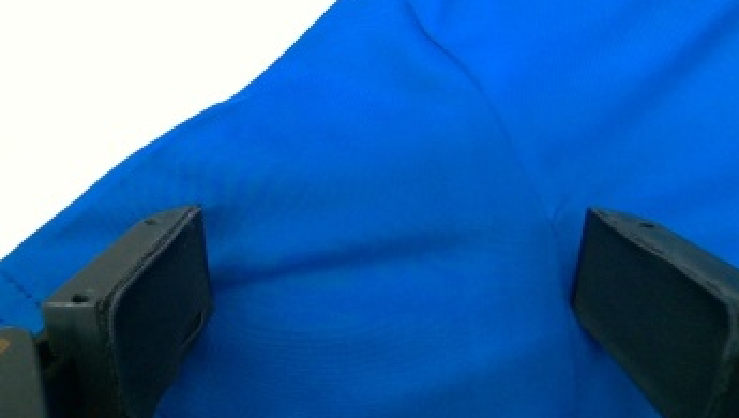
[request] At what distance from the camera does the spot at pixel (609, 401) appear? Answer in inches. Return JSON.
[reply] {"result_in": 3.4}
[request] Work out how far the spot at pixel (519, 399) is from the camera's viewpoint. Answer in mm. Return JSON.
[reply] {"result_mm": 85}
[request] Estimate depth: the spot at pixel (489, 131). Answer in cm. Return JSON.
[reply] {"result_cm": 11.2}
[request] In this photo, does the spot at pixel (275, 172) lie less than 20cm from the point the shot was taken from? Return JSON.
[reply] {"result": true}
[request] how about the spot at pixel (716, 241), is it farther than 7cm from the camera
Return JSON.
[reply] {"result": true}
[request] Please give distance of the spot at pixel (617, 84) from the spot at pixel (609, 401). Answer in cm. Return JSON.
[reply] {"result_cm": 8.2}
